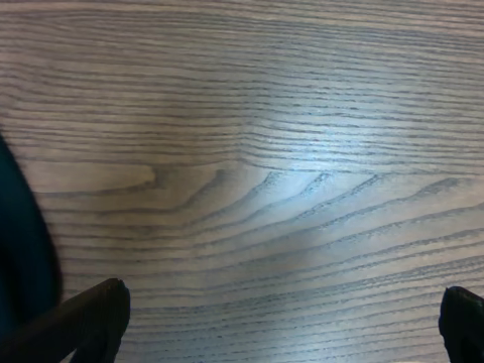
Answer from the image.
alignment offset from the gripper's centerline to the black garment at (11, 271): left: 13.6 centimetres, down: 3.8 centimetres
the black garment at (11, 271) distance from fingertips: 15.1 centimetres
